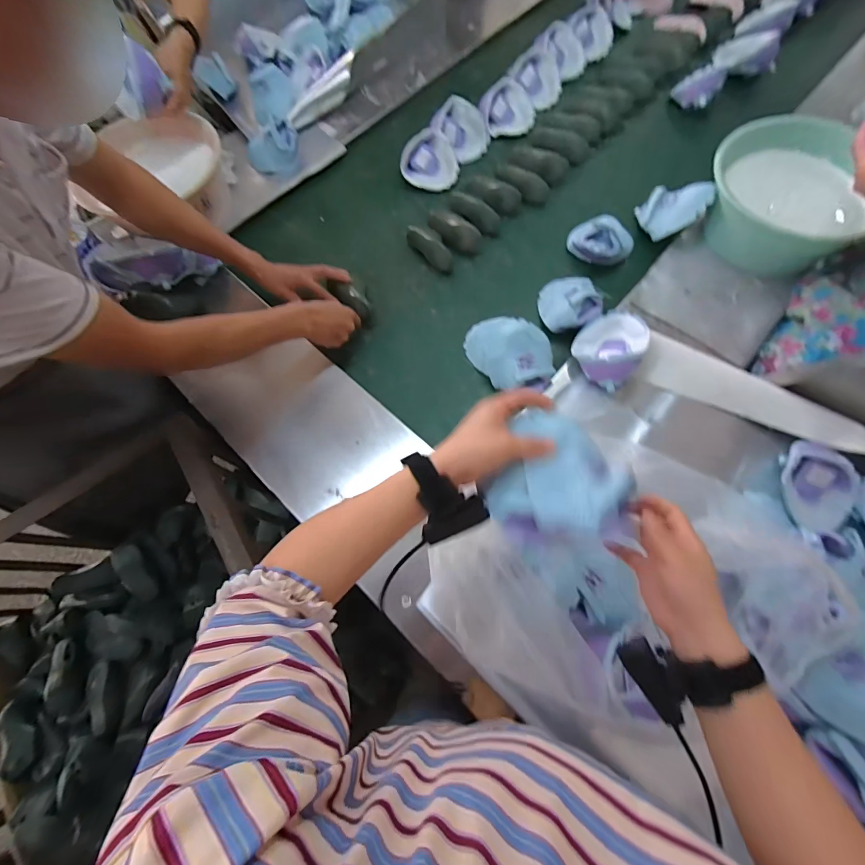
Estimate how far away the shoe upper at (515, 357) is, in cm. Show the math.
Edges: (465, 353), (552, 353)
Physical size ≈ 16.7 cm
Size in pixels = 552 − 465 = 87 px
Focal length ≈ 400 px
Depth = focal length × physical size / size in pixels = 400 × 16.7 / 87 = 76.8 cm
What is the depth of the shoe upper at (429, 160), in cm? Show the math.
Edges: (429, 127), (429, 192)
Physical size ≈ 15.4 cm
Size in pixels = 192 − 127 = 65 px
Depth = focal length × physical size / size in pixels = 400 × 15.4 / 65 = 94.8 cm
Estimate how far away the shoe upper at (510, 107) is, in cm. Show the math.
Edges: (498, 81), (519, 136)
Physical size ≈ 15.0 cm
Size in pixels = √((519 − 498)² + (136 − 81)²) = 59 px
Depth = focal length × physical size / size in pixels = 400 × 15.0 / 59 = 101.7 cm
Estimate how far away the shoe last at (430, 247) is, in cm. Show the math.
Edges: (408, 227), (452, 270)
Physical size ≈ 13.5 cm
Size in pixels = √((452 − 408)² + (270 − 227)²) = 62 px
Depth = focal length × physical size / size in pixels = 400 × 13.5 / 62 = 87.1 cm
